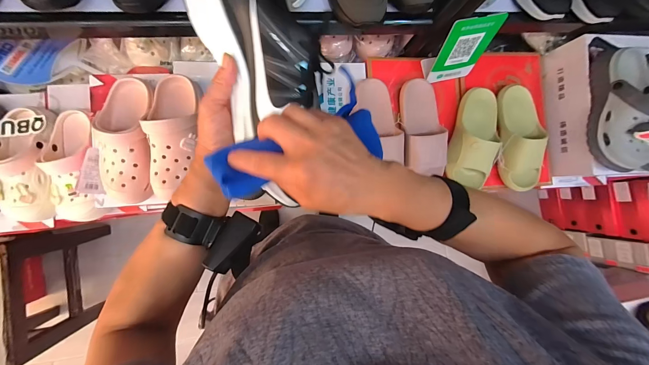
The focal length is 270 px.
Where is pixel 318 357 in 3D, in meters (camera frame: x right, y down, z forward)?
(-0.004, 0.111, 0.174)

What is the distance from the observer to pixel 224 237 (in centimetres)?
31.2

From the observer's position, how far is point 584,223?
126.1 cm

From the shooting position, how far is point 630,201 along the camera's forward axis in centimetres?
106.2

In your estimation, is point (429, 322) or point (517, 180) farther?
point (517, 180)

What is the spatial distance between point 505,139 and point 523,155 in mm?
53

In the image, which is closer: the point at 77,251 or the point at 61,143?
the point at 61,143

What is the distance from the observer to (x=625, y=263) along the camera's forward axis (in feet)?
3.560

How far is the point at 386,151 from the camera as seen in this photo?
0.601 m

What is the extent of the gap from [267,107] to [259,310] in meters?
0.198

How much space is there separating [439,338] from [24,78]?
94.2 cm

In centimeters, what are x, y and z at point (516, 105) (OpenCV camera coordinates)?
(46.4, -18.6, 66.0)

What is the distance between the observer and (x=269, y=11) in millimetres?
264

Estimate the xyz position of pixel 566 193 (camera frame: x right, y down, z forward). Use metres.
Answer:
(1.160, 0.053, 1.308)

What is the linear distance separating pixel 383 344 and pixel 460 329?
0.054 m

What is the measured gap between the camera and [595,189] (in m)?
1.187

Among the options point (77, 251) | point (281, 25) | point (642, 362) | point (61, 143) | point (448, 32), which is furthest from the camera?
point (77, 251)

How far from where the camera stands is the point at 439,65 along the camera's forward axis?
59.9 cm

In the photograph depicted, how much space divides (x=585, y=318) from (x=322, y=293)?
200 millimetres

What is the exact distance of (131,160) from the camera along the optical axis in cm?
51.4

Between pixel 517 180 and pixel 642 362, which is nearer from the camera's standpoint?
pixel 642 362

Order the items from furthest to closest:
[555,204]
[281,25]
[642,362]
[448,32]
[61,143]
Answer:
[555,204]
[61,143]
[448,32]
[281,25]
[642,362]

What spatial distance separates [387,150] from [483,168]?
0.223 m
